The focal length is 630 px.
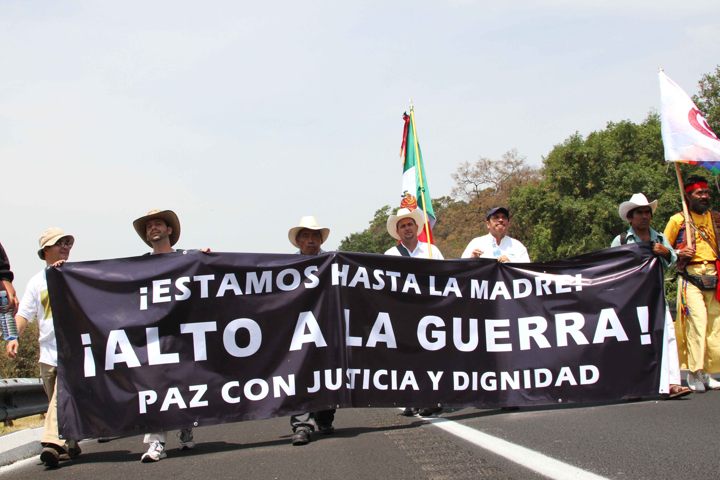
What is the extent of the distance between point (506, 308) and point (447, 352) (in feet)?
2.47

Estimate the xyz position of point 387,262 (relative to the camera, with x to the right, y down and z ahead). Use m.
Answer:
(0.26, 0.21, 5.79)

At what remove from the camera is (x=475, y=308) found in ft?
19.4

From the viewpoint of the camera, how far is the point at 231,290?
5367mm

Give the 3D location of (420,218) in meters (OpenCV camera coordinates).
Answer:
(0.69, -0.24, 7.19)

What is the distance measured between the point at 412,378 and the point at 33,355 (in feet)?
47.6

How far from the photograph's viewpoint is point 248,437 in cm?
548

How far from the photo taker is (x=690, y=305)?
6633mm

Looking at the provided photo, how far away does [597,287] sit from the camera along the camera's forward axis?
6.15 meters

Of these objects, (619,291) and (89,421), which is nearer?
(89,421)

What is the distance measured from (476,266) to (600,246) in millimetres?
32095

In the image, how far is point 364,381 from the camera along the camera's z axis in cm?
541

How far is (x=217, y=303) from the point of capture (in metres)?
5.31

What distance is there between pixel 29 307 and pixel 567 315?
481 cm

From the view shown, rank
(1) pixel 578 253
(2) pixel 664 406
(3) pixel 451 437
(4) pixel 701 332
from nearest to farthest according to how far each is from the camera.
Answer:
(3) pixel 451 437
(2) pixel 664 406
(4) pixel 701 332
(1) pixel 578 253

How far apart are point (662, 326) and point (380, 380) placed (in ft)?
9.40

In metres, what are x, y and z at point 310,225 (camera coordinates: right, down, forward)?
(-0.48, -0.14, 6.09)

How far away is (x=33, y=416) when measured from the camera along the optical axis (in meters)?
8.34

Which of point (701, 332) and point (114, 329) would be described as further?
point (701, 332)

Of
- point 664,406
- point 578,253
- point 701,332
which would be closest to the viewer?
point 664,406

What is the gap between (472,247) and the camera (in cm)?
691

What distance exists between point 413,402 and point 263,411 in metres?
1.30
